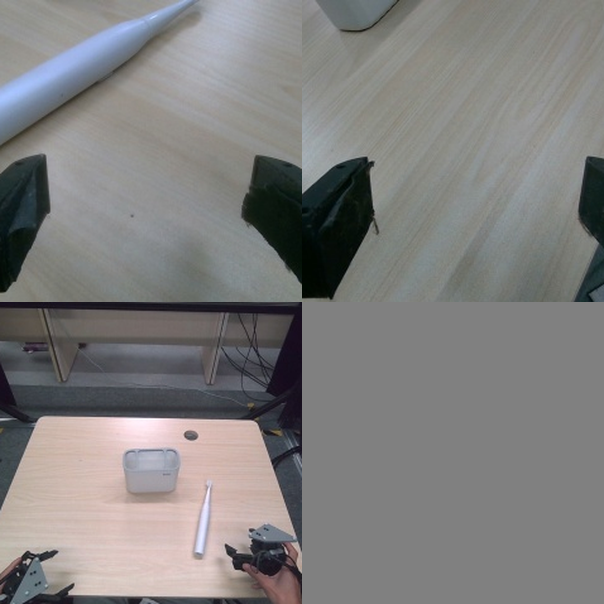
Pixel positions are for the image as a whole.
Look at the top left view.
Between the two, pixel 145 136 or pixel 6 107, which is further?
pixel 145 136

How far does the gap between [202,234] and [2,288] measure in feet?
0.318

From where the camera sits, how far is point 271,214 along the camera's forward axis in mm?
87

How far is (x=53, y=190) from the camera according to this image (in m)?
0.137

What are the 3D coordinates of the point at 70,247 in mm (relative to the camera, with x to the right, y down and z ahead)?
(-37, 45, 124)

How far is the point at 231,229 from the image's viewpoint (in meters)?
0.142

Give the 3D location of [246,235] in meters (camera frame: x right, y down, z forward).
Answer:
(0.047, 0.042, 0.141)

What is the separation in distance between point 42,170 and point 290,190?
73 mm

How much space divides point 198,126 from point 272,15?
0.151m

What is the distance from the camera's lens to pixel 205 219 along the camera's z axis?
14.2 centimetres

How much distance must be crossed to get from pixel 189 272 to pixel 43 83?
0.123m

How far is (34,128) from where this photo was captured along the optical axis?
0.154 metres

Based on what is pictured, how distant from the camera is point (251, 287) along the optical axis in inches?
5.07

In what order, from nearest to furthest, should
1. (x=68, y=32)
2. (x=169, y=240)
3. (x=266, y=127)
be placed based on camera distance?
(x=169, y=240)
(x=266, y=127)
(x=68, y=32)

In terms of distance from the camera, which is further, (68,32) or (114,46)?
(68,32)

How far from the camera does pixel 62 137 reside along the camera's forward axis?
154 mm

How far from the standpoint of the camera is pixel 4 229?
0.201ft
